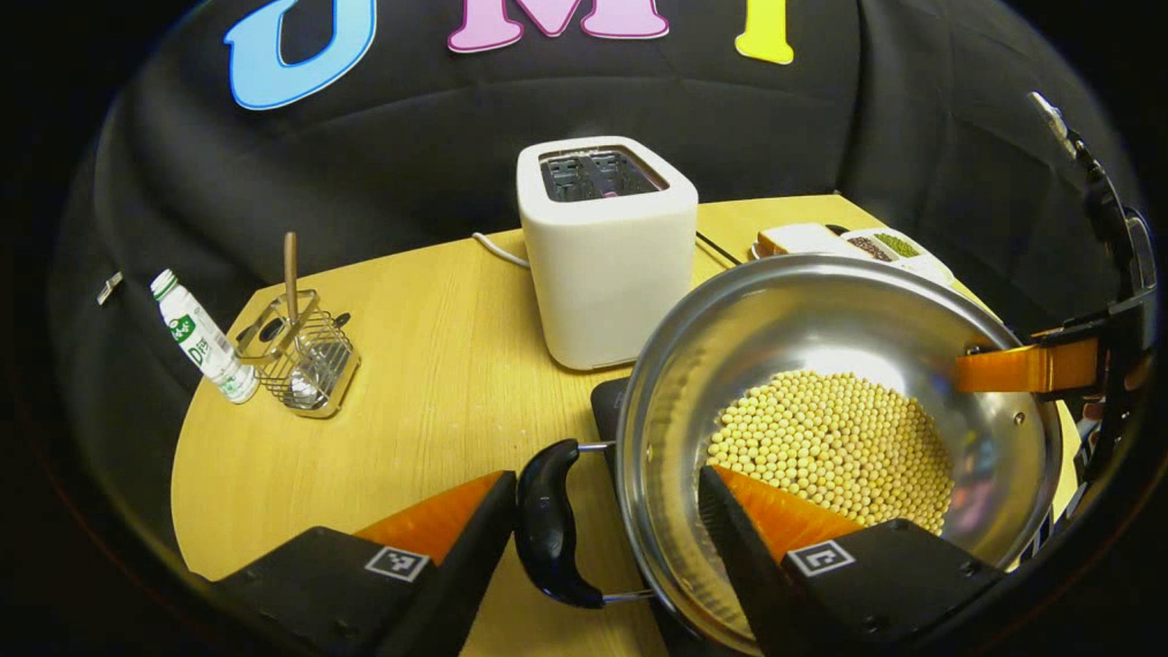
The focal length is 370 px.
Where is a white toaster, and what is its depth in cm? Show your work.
Location: (607, 249)
Edge pixels: (528, 263), (697, 235)
Apparent size = sqrt((697 - 528)**2 + (263 - 235)**2) = 171 px
Actual size ~ 11.6 cm
Distance from the camera = focal length * actual size / apparent size = 370 * 11.6 / 171 = 25.1 cm
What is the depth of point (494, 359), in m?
0.34
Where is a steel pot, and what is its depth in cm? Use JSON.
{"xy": [846, 347], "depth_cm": 22.4}
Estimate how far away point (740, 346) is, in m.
0.21
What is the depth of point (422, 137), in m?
0.49
